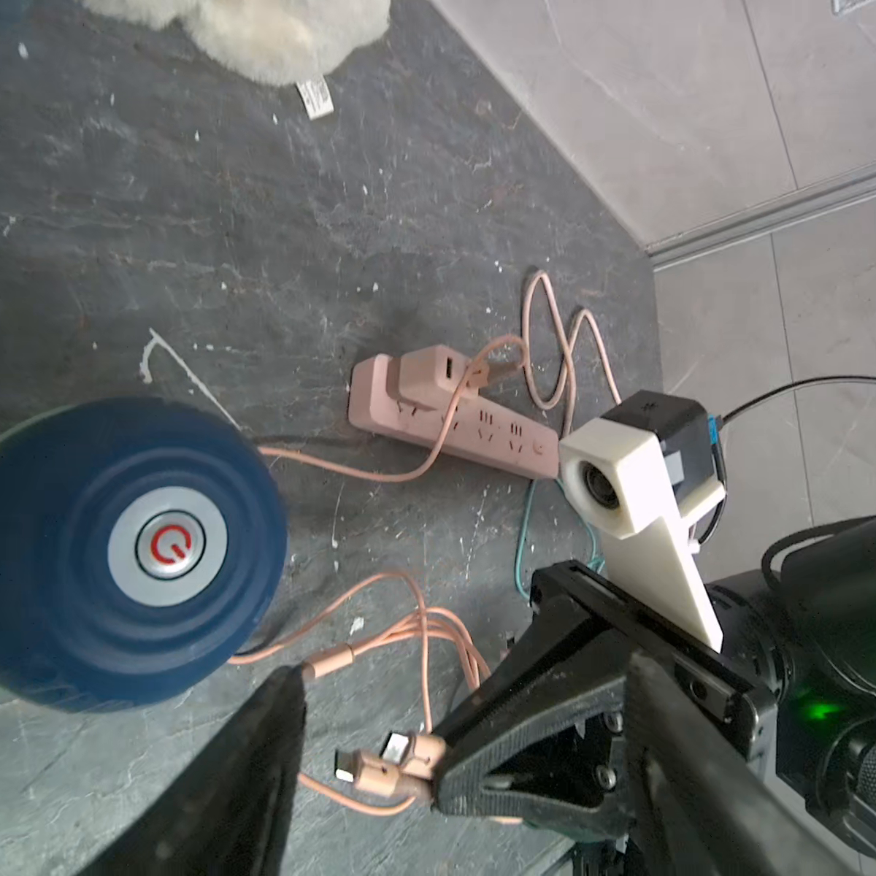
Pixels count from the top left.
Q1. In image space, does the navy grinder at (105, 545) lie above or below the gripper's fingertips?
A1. The navy grinder at (105, 545) appears above the gripper's fingertips in the image.

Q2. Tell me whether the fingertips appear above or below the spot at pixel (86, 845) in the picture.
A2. The fingertips appear above the spot at pixel (86, 845) in the picture.

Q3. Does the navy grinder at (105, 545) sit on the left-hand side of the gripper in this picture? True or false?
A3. True

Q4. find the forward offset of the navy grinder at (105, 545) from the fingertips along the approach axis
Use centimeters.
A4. Measured along the approach axis, the fingertips are short of the navy grinder at (105, 545) by 3.4 cm.

